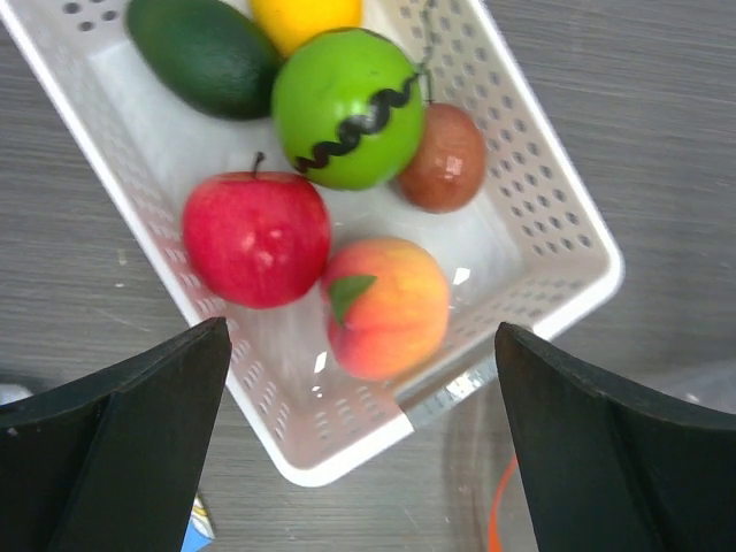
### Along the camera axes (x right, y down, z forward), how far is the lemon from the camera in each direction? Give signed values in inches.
(-1.7, -5.6, 9.8)

